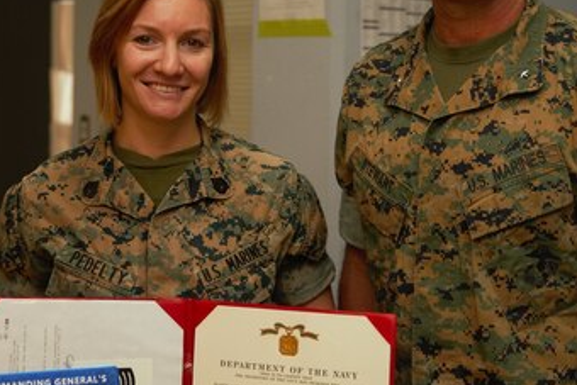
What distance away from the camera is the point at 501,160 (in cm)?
139

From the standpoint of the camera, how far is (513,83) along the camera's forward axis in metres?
1.38

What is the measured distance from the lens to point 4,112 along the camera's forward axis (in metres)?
4.46

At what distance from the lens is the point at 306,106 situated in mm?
2388

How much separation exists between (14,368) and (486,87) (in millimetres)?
682

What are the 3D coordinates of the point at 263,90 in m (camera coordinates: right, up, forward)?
(-0.06, 0.23, 2.49)

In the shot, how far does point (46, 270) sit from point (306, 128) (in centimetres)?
100

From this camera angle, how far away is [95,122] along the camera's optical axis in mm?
3826

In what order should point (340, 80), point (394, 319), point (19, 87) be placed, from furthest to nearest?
1. point (19, 87)
2. point (340, 80)
3. point (394, 319)

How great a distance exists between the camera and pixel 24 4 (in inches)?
169

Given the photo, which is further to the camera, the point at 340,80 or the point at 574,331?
the point at 340,80

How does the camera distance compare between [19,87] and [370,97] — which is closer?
[370,97]

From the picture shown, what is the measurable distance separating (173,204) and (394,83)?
34 centimetres

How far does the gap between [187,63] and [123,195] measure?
19 centimetres

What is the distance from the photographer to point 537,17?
1.42 metres

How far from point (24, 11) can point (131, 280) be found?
3.10 metres

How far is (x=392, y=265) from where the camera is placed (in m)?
1.48

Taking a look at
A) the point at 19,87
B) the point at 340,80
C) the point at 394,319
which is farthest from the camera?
the point at 19,87

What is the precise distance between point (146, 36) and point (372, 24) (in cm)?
100

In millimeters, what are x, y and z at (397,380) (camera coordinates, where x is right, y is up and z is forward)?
(143, -246, 1477)

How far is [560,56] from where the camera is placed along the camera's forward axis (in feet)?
4.53

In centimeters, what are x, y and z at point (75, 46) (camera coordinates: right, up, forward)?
(-77, 53, 397)

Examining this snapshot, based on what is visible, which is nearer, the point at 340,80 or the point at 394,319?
the point at 394,319
